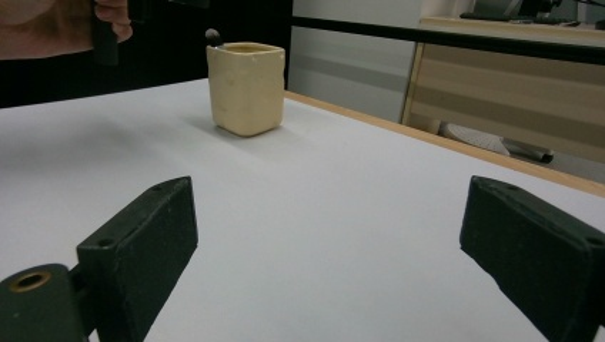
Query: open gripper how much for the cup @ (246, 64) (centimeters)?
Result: 9.7 cm
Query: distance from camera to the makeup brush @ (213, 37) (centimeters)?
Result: 40.4 cm
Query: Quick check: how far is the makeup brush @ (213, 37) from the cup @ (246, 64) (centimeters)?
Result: 7.9 cm
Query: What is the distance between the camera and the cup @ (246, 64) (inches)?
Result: 14.5 in
